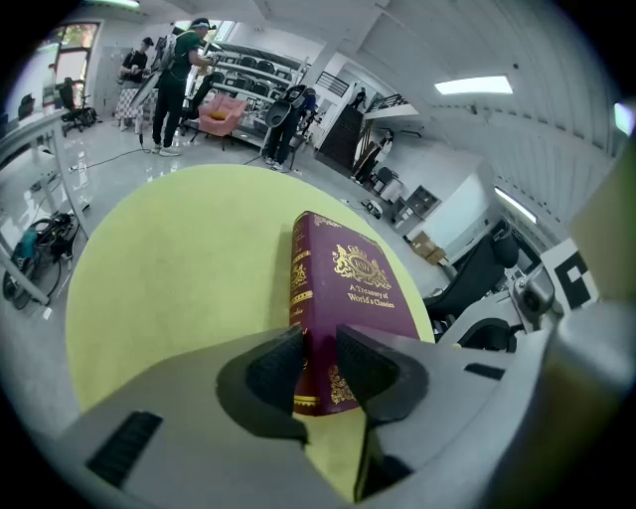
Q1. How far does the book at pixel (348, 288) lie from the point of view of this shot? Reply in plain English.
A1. Its depth is about 14.9 centimetres.

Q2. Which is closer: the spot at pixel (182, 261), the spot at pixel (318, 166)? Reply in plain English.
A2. The spot at pixel (182, 261) is nearer the lens.

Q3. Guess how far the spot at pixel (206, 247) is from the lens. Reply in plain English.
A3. I'd say 14.2 centimetres.

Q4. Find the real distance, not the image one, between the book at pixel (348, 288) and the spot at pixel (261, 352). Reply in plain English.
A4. ~10.2 centimetres

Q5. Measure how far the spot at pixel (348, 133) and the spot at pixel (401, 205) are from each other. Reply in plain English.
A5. Approximately 351.0 centimetres.

